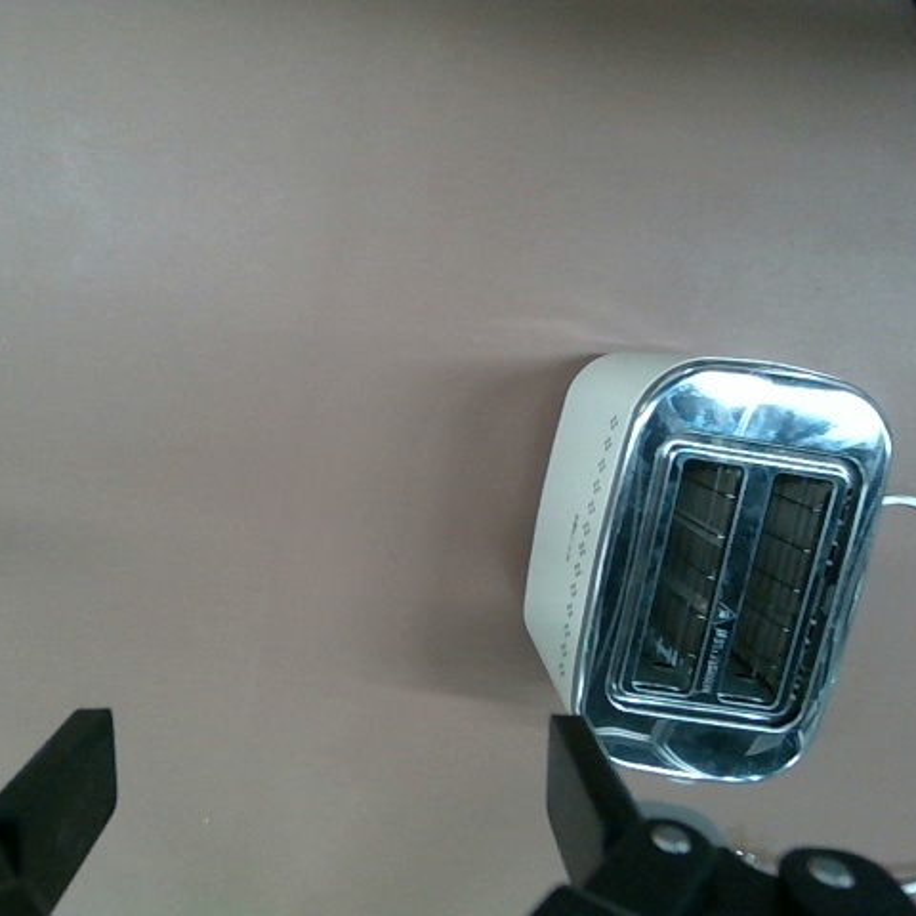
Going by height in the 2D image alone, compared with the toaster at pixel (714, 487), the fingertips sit lower.
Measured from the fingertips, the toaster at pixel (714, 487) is 13.1 inches away.
